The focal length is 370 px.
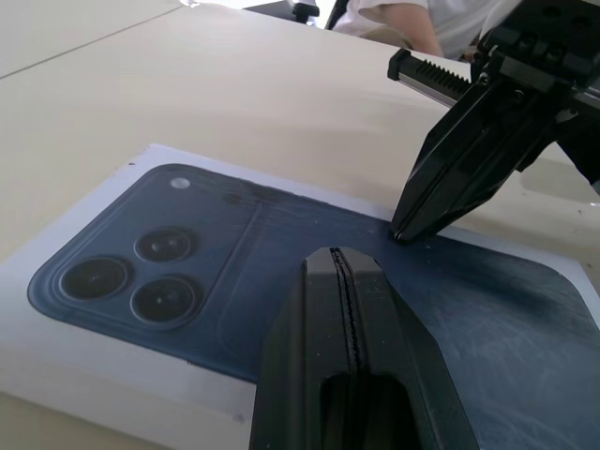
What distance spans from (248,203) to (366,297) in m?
0.081

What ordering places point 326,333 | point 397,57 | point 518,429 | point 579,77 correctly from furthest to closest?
point 397,57 → point 579,77 → point 518,429 → point 326,333

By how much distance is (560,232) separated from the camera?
0.621 feet

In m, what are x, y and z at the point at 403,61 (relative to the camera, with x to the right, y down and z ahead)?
(0.047, -0.075, 0.167)

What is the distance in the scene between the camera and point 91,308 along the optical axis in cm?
9.5

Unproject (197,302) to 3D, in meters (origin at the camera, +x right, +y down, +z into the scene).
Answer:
(-0.028, 0.021, 0.100)

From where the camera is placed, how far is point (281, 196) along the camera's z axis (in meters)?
0.152

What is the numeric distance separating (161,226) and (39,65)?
22.3cm

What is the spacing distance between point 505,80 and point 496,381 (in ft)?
0.345

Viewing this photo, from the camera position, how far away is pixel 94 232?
0.385ft

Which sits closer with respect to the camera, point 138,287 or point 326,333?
point 326,333

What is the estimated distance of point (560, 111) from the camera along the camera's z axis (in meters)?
0.130

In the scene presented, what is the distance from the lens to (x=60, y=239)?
0.113 metres

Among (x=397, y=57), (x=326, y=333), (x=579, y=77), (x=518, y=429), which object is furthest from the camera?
(x=397, y=57)

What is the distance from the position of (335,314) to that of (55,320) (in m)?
0.073

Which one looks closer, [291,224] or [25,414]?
[25,414]

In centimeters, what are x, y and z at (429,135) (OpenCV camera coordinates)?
(4.7, -3.4, 13.6)

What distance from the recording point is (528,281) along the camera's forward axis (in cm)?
13.5

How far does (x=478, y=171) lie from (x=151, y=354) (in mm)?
116

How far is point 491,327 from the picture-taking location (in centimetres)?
11.3

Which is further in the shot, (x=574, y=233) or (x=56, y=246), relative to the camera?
(x=574, y=233)

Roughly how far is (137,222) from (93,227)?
14mm

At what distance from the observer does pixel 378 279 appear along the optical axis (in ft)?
0.251
